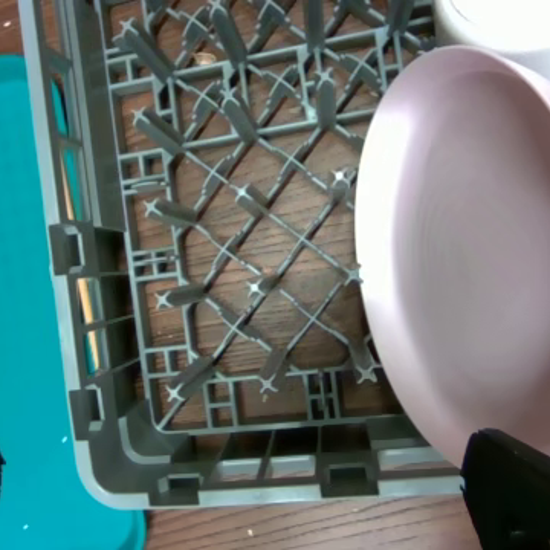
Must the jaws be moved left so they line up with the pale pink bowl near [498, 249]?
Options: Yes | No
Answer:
No
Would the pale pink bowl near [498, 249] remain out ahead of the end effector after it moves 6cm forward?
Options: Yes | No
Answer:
Yes
